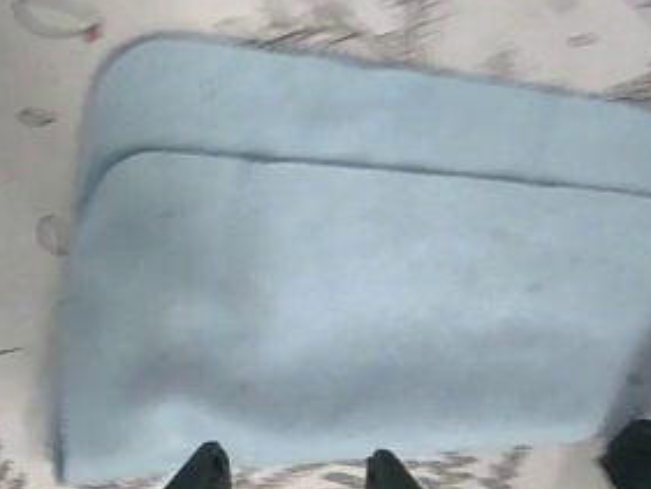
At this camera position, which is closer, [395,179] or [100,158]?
[100,158]

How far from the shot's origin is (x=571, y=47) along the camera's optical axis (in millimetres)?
182

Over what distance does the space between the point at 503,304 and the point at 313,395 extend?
43 mm

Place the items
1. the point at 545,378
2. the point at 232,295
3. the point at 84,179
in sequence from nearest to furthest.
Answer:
1. the point at 84,179
2. the point at 232,295
3. the point at 545,378

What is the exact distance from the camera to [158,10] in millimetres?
144

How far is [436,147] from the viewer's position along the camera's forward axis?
0.177 metres

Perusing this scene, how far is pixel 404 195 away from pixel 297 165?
2.3cm

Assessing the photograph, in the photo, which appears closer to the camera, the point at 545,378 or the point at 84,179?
the point at 84,179

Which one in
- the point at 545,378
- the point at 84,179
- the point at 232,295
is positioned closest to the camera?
the point at 84,179

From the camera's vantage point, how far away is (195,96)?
5.97 inches

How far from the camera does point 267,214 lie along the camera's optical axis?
16.6 cm

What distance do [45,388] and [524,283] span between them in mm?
96

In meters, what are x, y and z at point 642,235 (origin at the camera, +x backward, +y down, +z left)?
(-0.212, -0.002, -0.067)

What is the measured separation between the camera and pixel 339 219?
173 millimetres

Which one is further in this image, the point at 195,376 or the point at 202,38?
the point at 195,376

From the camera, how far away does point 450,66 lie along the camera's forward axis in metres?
0.171

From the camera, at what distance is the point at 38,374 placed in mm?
157

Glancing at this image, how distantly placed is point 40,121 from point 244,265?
4.2cm

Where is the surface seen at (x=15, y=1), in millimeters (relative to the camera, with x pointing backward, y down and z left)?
(-134, -32, 41)

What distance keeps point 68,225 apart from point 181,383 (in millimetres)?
37

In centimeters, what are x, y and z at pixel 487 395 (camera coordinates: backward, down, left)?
(-20.9, 3.2, -3.4)

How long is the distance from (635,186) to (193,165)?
9.7 centimetres

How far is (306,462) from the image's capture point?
7.58 inches
